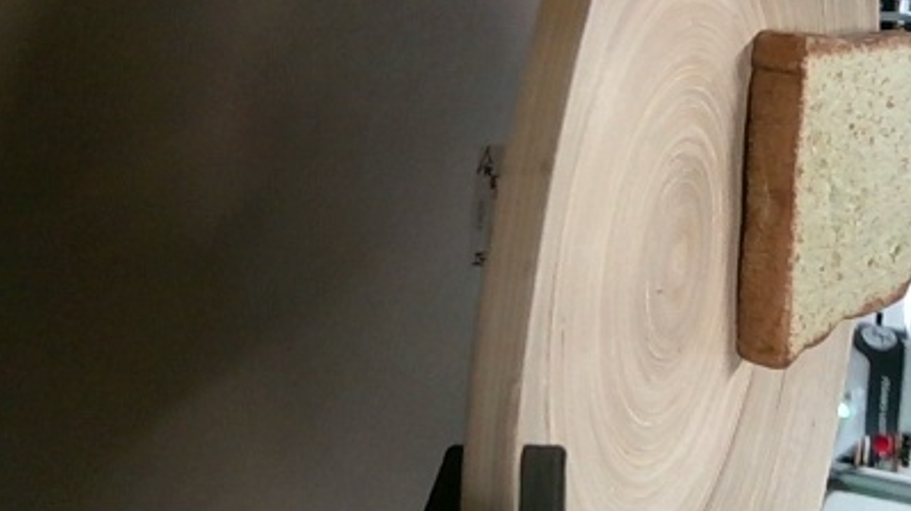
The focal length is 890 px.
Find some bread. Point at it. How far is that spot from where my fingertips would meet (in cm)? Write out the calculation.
Where the fingertips would meet: pixel (504, 497), depth ≈ 16.4 cm
Bread: pixel (855, 119), depth ≈ 30.5 cm
Forward = object depth − fingertip depth = 30.5 − 16.4 = 14.1 cm
Right of the fingertips ≈ 11.2 cm
Down from the fingertips ≈ -7.7 cm
Distance = √(forward² + right² + down²) = √(14.1² + 11.2² + (-7.7)²) = 19.6 cm
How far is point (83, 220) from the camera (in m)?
0.177
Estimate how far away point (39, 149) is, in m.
0.167
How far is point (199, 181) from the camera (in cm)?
20.5
